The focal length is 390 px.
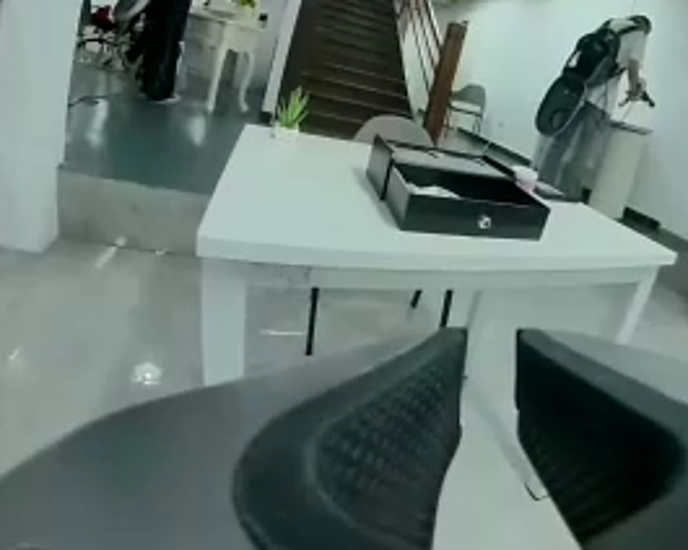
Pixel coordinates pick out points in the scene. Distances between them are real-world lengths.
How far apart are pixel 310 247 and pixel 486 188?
1.201 ft

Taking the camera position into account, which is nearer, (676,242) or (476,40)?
(676,242)

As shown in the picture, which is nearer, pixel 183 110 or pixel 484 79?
pixel 183 110

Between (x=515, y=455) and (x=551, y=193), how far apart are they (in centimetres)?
83.4

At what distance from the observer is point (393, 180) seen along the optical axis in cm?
59.0

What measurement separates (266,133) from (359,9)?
5037mm

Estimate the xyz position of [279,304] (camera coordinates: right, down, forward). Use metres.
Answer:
(-0.270, 0.126, 1.775)

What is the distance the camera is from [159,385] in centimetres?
126.8

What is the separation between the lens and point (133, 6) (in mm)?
2744

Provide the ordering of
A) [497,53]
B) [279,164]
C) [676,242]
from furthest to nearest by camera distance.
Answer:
1. [497,53]
2. [676,242]
3. [279,164]

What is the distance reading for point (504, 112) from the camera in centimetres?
419.5

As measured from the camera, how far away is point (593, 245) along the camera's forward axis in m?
0.60

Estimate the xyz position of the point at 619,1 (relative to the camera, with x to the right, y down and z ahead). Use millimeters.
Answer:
(2366, -2375, 2293)

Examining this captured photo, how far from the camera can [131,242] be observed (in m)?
1.84

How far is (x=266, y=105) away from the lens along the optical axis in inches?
127.32

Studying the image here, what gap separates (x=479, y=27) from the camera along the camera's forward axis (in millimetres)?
4584

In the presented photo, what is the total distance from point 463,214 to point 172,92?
11.465 ft
